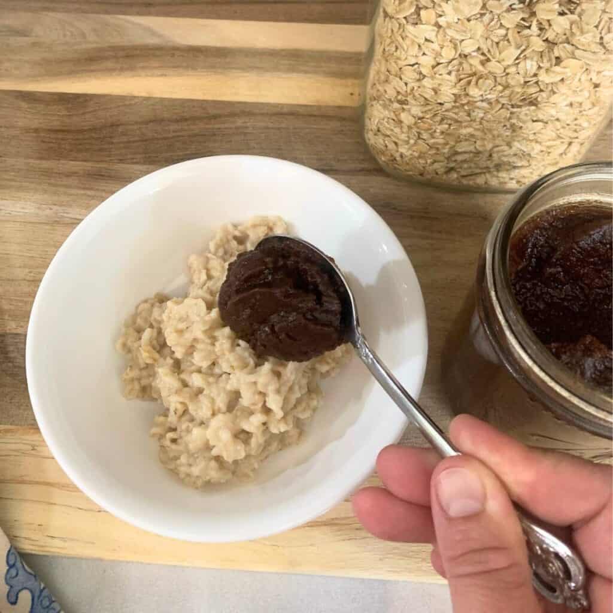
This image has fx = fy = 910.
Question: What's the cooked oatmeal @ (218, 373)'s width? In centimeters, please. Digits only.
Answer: 9

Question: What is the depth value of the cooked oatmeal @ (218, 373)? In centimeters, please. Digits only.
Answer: 35

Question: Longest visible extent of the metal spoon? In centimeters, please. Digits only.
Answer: 15

